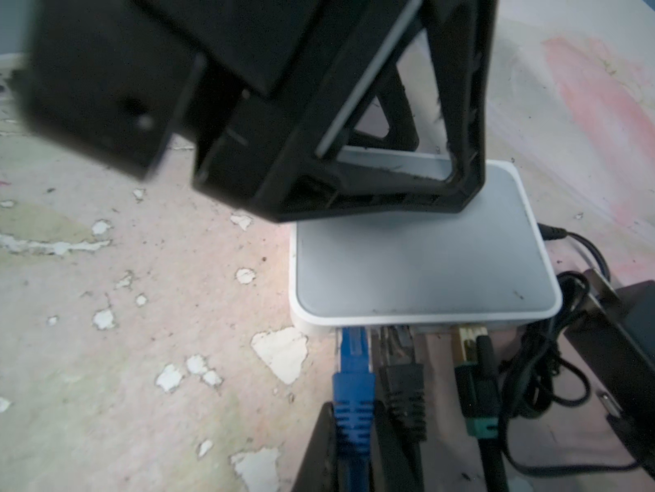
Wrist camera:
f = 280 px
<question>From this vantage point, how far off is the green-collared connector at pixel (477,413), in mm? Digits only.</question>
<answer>85</answer>
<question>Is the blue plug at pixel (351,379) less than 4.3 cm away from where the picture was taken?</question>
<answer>No</answer>
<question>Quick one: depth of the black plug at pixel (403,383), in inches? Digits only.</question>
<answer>3.4</answer>
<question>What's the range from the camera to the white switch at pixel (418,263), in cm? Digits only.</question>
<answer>10.1</answer>
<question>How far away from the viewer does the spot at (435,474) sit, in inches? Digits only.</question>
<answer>3.7</answer>
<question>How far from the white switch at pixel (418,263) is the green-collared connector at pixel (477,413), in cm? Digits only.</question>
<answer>5.0</answer>
